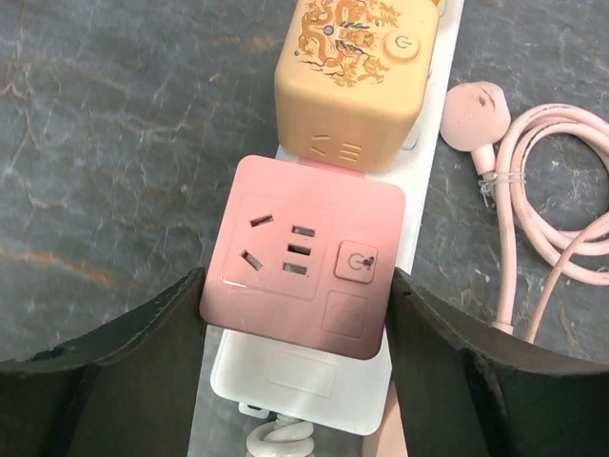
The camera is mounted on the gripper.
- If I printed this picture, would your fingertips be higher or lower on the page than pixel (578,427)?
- higher
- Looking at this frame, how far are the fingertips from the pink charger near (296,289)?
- 1.9cm
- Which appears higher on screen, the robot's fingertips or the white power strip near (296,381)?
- the robot's fingertips
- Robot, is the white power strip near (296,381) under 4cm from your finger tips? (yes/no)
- no
